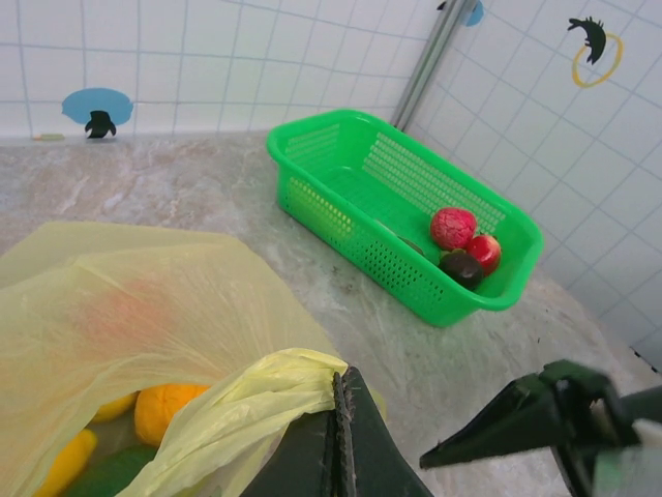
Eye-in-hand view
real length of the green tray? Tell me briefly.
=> 0.369 metres.
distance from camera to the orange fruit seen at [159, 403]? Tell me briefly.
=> It's about 0.284 metres away.
